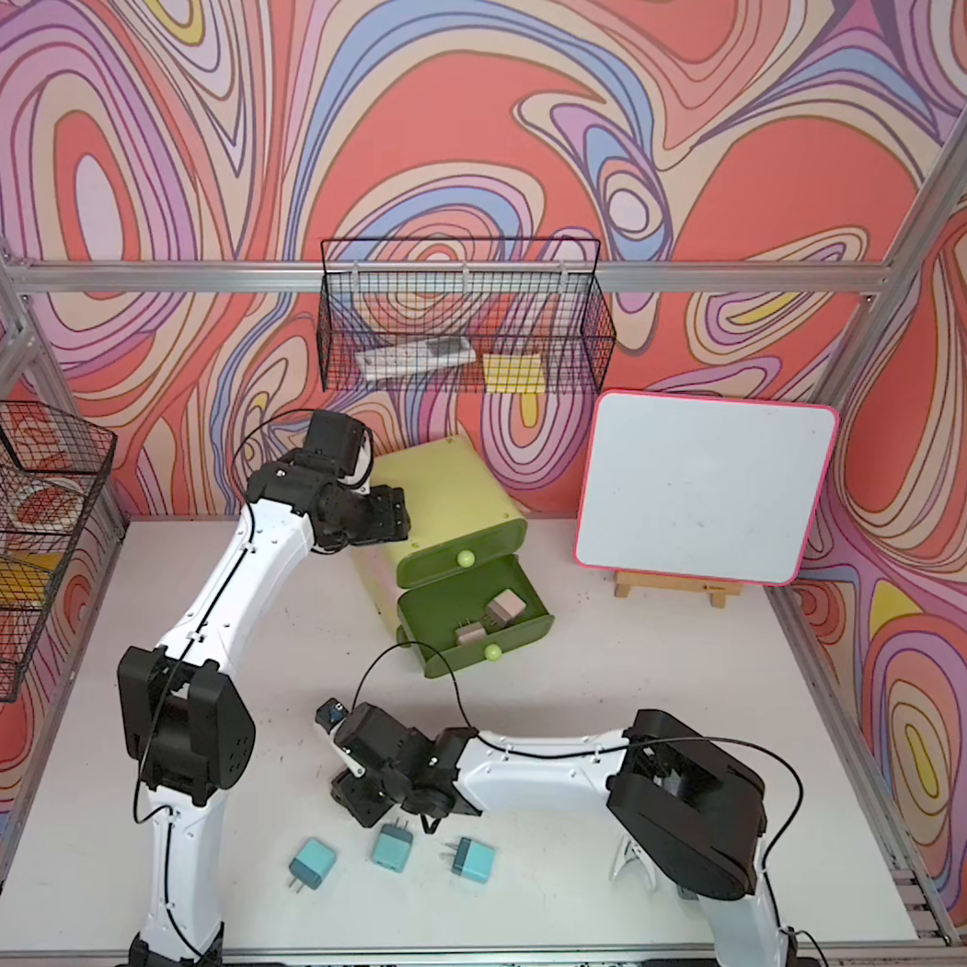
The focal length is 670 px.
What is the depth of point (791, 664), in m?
1.035
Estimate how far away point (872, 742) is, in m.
0.978
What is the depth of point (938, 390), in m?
0.846
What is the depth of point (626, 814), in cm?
49.4
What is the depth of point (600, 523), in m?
1.057
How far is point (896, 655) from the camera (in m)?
0.928
